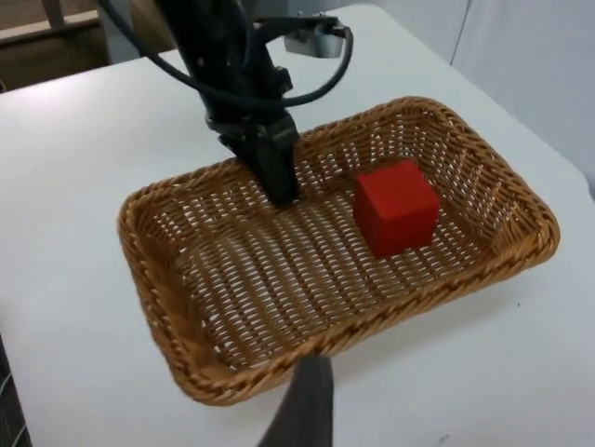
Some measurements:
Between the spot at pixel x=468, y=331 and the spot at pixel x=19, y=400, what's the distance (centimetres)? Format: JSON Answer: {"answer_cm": 42.6}
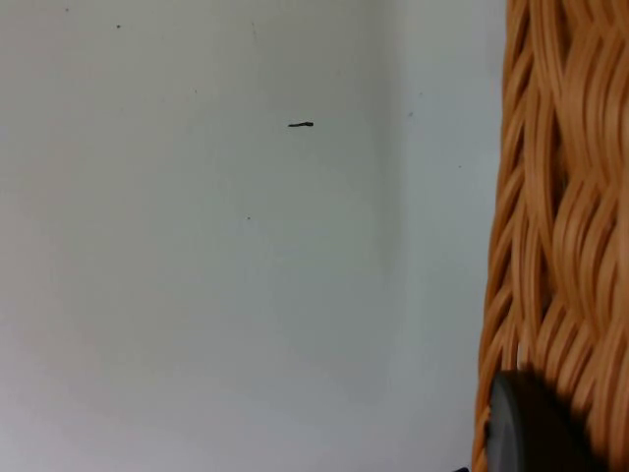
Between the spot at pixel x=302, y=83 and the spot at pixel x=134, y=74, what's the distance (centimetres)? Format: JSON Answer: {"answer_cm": 8.5}
